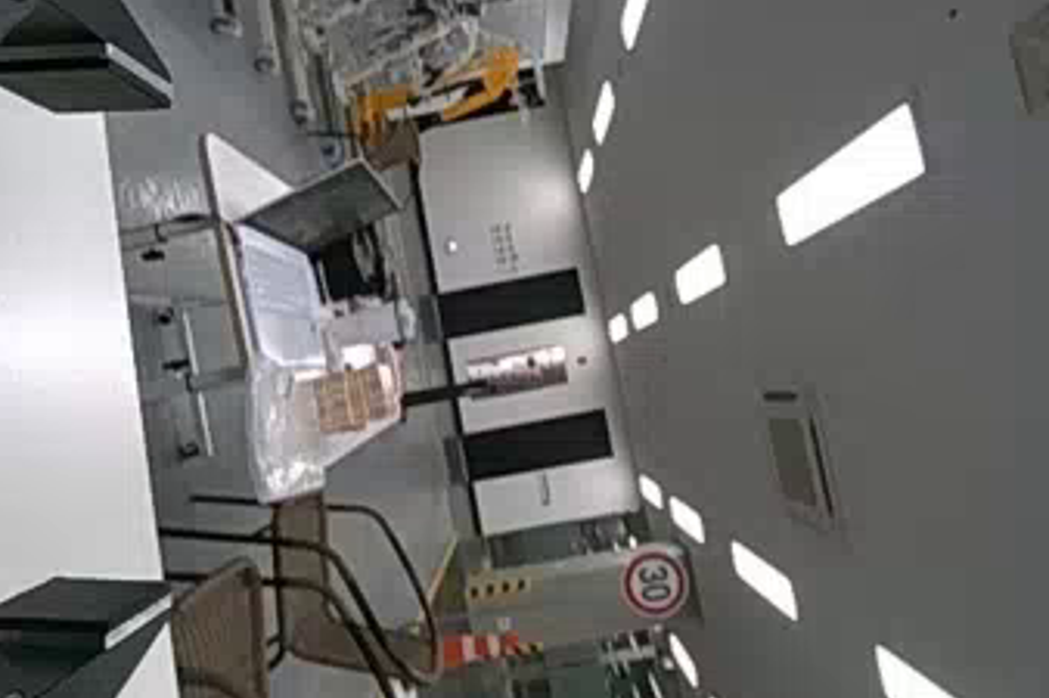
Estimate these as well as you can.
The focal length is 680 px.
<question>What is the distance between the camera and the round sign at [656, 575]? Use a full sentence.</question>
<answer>The distance between the lens and the round sign at [656, 575] is 4619 millimetres.</answer>
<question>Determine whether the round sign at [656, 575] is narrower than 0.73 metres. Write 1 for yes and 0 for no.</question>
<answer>1</answer>
